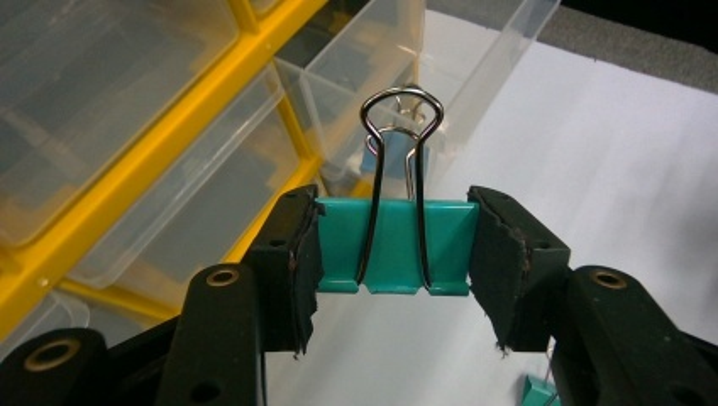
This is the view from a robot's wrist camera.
Q: Could you estimate how far the teal clip at (393, 246) is from the camera? Give it in inches.
A: 3.8 inches.
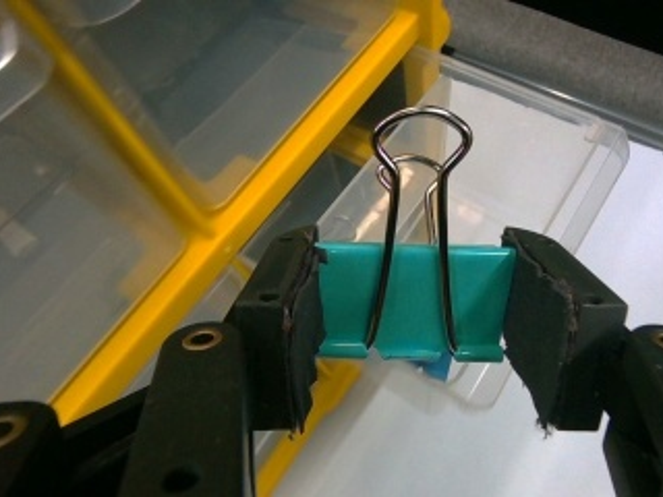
Q: Could you estimate how far the spot at (249, 315) is from the camera? Give it in inches.
A: 2.9 inches.
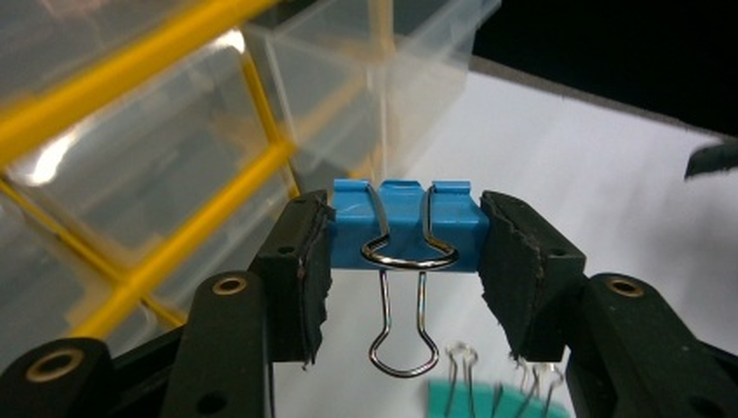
Q: Could you estimate how far the spot at (510, 363) is from the camera? Give it in inches.
A: 10.7 inches.
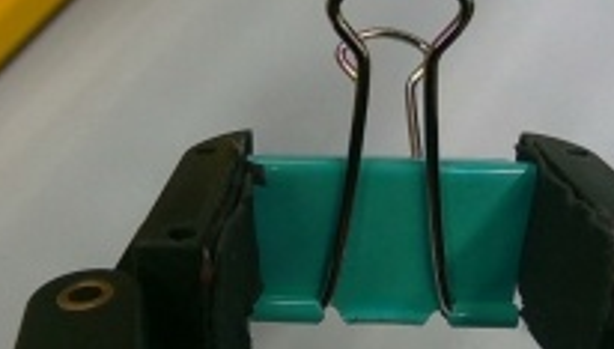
Q: Could you estimate how far the teal binder clip at (388, 240) is from the camera? Give it in inches.
A: 3.6 inches.
